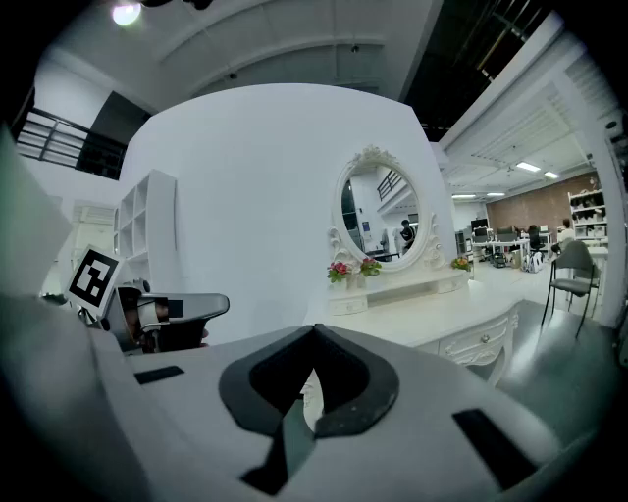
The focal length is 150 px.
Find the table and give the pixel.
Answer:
(432, 319)

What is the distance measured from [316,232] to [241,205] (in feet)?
1.595

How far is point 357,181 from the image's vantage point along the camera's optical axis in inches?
30.24

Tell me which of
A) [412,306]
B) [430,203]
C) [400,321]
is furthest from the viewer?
[430,203]

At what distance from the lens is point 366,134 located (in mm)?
748

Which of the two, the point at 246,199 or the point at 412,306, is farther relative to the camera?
the point at 246,199

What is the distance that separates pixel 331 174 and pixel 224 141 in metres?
0.849

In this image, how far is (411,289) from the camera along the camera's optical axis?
61.9 centimetres

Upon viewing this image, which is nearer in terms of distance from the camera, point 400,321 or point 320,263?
point 400,321

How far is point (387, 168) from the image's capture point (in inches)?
29.45

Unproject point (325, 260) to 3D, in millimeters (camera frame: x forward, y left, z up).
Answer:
(778, -53, -55)

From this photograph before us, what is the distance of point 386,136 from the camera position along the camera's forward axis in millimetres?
733

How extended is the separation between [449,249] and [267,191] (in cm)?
110.5

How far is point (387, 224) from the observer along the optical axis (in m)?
0.780

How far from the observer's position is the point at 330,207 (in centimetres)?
77.6

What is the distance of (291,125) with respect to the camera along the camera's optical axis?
79.7 centimetres

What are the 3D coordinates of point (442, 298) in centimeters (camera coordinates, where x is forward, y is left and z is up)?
(53.2, -57.3, -22.0)

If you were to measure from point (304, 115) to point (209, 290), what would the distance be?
1.334m
